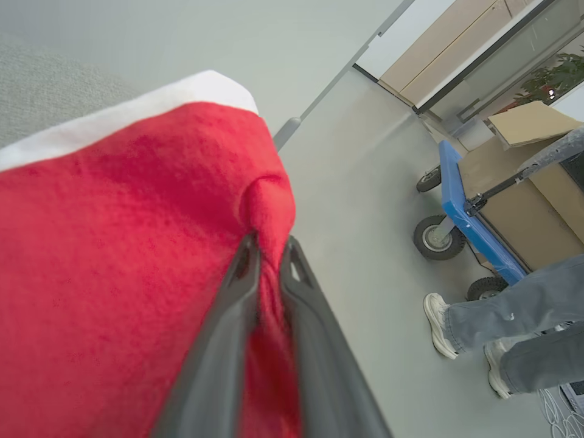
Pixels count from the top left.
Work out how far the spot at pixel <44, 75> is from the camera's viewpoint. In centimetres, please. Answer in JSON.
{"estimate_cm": 21.3}
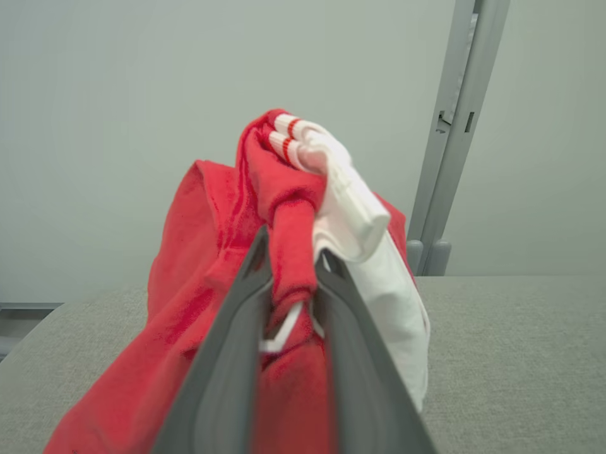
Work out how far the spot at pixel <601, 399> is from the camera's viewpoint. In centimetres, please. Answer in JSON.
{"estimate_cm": 24.1}
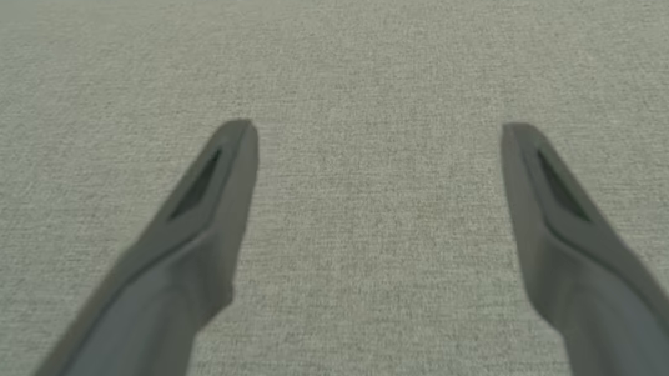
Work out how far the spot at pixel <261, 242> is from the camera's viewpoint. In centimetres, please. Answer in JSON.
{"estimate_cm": 24.1}
